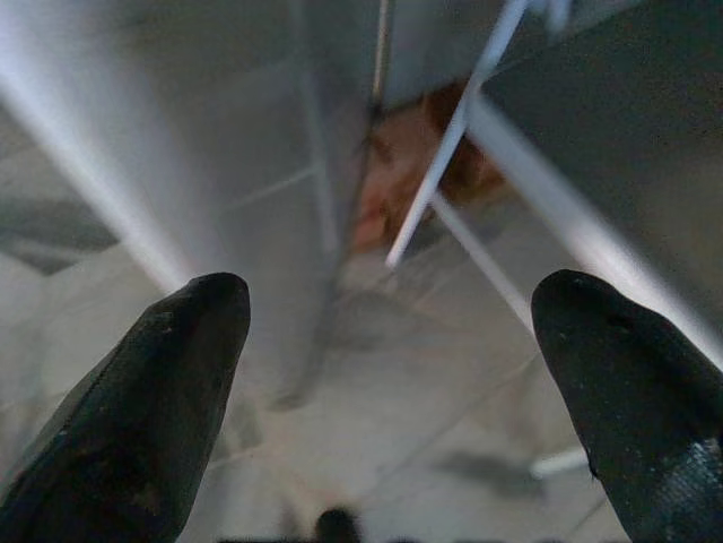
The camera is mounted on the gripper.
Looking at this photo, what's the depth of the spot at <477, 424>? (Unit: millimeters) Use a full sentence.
The estimated depth of the spot at <477, 424> from the camera is 710 mm.
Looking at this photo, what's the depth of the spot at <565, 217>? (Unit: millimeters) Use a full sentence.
The estimated depth of the spot at <565, 217> from the camera is 433 mm.
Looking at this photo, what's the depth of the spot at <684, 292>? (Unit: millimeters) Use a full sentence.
The estimated depth of the spot at <684, 292> from the camera is 363 mm.
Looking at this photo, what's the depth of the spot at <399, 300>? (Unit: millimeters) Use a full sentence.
The estimated depth of the spot at <399, 300> from the camera is 802 mm.
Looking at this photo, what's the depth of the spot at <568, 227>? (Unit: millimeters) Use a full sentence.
The estimated depth of the spot at <568, 227> from the camera is 435 mm.
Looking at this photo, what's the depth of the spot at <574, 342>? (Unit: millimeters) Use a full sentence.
The estimated depth of the spot at <574, 342> from the camera is 84 mm.
